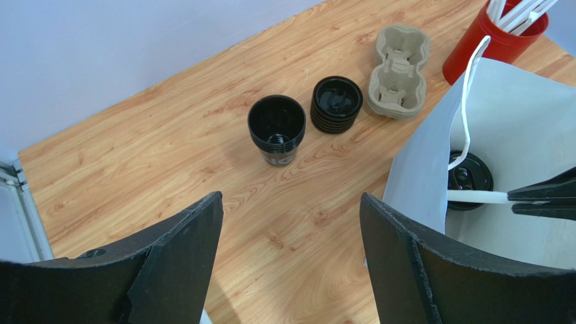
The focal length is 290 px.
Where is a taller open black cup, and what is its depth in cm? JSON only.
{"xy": [276, 128], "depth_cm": 52.2}
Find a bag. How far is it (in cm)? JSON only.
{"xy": [500, 135], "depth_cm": 38.6}
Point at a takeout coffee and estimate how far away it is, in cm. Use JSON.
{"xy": [468, 178], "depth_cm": 41.8}
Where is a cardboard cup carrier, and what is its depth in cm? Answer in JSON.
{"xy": [398, 70], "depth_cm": 56.0}
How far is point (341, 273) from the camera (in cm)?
48.0
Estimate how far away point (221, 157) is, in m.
0.559
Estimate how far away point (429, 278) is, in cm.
7.3
